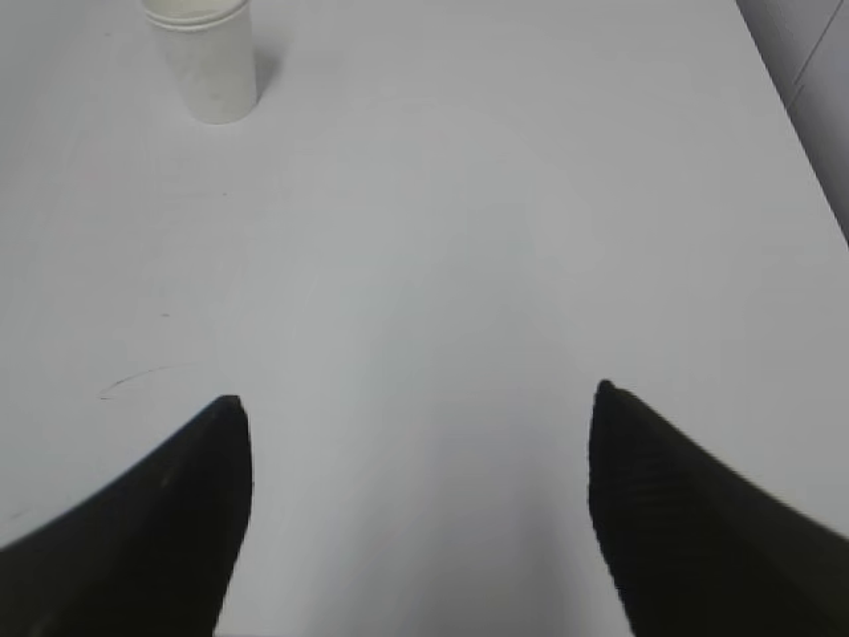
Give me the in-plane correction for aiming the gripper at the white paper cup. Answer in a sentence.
Move 13 cm left and 5 cm up.
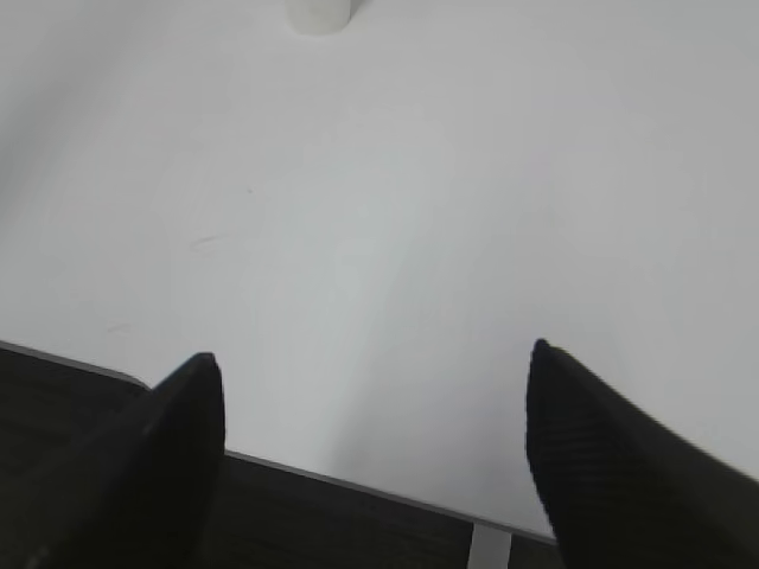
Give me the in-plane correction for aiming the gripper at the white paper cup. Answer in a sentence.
Move 2 cm left and 6 cm up.
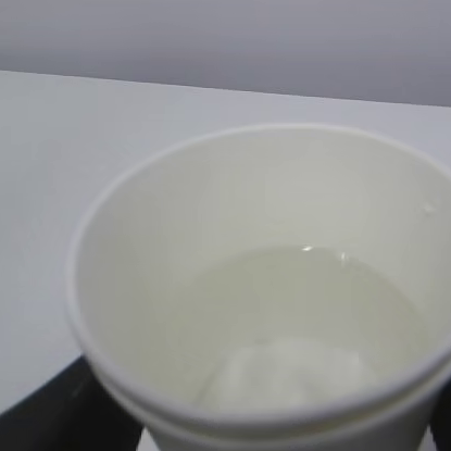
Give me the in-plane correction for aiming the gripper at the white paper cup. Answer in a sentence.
Move 1 cm left and 3 cm up.
